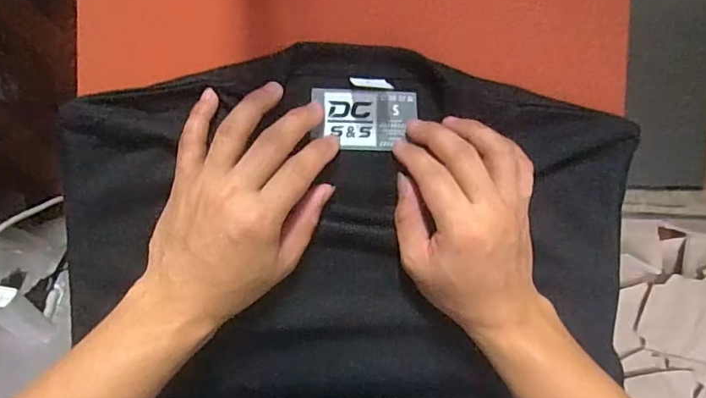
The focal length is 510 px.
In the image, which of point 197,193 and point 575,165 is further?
point 575,165

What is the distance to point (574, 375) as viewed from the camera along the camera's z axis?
1.028ft

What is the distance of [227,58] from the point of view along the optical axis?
1.147 ft

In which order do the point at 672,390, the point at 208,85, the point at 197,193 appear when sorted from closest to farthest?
the point at 197,193 < the point at 208,85 < the point at 672,390

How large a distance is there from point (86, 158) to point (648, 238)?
4.608 feet

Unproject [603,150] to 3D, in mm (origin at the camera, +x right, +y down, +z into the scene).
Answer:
(189, -37, 383)

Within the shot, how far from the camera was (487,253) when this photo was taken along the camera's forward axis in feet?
1.03

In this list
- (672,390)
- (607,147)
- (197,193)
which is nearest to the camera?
(197,193)

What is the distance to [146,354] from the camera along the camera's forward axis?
0.970 feet

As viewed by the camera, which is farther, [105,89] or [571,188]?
[571,188]

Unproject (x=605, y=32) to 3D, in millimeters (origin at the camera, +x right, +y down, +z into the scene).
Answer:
(193, -127, 391)

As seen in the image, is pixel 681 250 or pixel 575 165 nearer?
pixel 575 165

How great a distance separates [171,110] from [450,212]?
0.20 meters

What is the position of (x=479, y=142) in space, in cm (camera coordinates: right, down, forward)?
(8.5, -3.8, 34.2)

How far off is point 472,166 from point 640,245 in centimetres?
124.7

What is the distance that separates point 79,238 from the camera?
352 millimetres

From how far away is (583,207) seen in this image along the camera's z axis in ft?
1.27

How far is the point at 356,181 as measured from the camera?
36.5 centimetres

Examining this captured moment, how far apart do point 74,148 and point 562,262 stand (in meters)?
0.36

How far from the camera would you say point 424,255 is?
33.7cm

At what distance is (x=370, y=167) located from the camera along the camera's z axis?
36.5cm

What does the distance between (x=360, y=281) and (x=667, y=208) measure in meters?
0.34

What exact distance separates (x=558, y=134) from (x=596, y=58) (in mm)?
68
